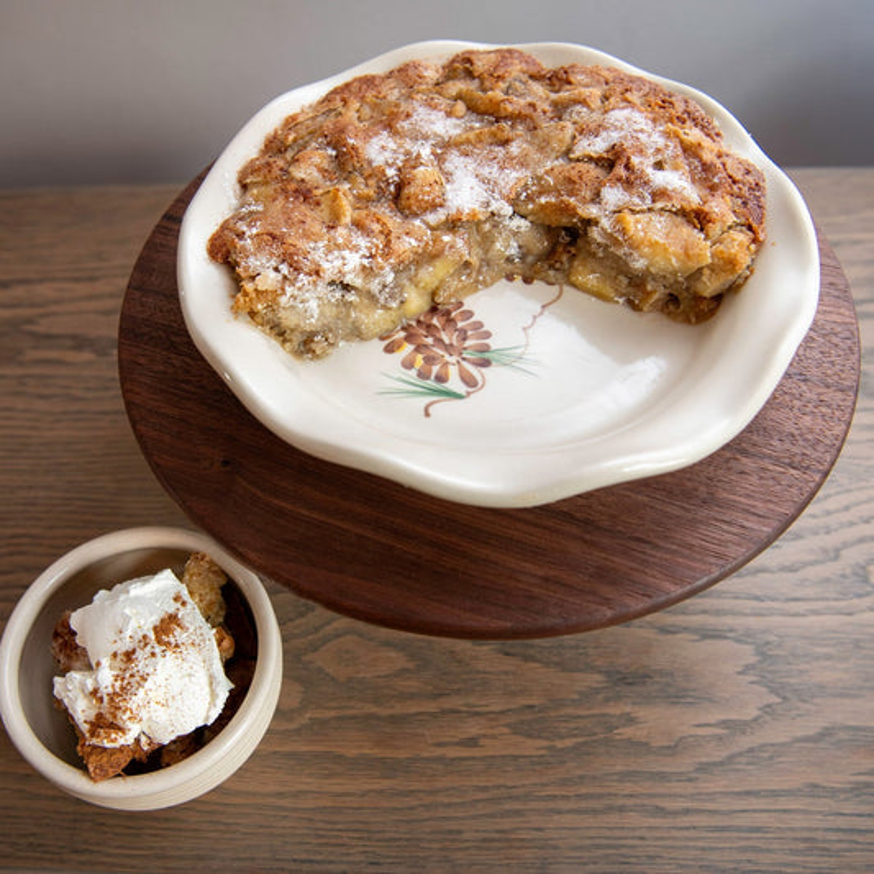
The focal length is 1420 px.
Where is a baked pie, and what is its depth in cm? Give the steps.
Location: (484, 197)
Endpoints: (218, 227), (760, 177)
Apparent span = sqrt((760 - 218)**2 + (227 - 177)**2) = 544 px
Real span ~ 23.4 cm
Depth = focal length * real span / apparent span = 1420 * 23.4 / 544 = 61.1 cm
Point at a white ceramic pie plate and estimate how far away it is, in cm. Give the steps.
Location: (538, 351)
Endpoints: (199, 346), (789, 361)
Apparent span = sqrt((789 - 199)**2 + (361 - 346)**2) = 590 px
Real span ~ 24.3 cm
Depth = focal length * real span / apparent span = 1420 * 24.3 / 590 = 58.5 cm
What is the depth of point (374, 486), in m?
0.577
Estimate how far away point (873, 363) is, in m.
0.699
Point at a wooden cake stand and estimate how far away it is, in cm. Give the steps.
Location: (453, 540)
Endpoints: (145, 455), (794, 514)
Apparent span = sqrt((794 - 145)**2 + (514 - 455)**2) = 652 px
Real span ~ 26.0 cm
Depth = focal length * real span / apparent span = 1420 * 26.0 / 652 = 56.6 cm
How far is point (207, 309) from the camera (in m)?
0.569
